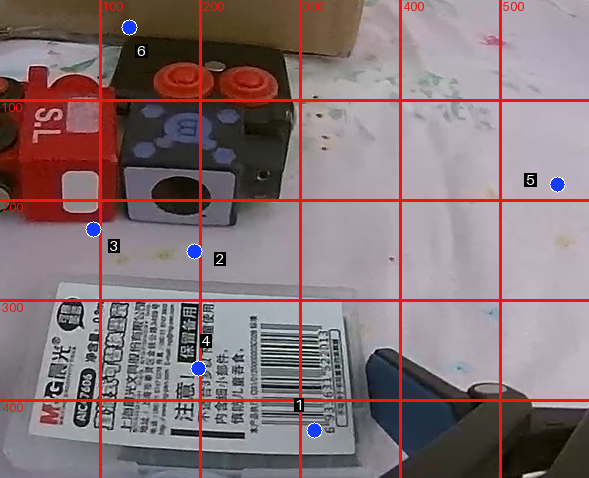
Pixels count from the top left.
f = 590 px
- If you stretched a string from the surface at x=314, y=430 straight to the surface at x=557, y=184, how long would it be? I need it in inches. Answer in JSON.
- {"estimate_in": 6.0}
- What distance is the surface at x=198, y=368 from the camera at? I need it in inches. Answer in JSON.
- {"estimate_in": 5.7}
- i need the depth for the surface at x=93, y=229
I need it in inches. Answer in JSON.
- {"estimate_in": 6.9}
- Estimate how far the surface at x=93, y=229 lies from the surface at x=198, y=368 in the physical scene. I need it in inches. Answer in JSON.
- {"estimate_in": 2.4}
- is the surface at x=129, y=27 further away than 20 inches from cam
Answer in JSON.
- {"estimate": false}
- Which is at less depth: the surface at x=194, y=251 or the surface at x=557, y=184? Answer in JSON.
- {"estimate": "surface at x=194, y=251"}
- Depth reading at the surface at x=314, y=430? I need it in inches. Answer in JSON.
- {"estimate_in": 5.5}
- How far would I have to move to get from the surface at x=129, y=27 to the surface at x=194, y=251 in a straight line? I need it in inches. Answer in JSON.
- {"estimate_in": 4.5}
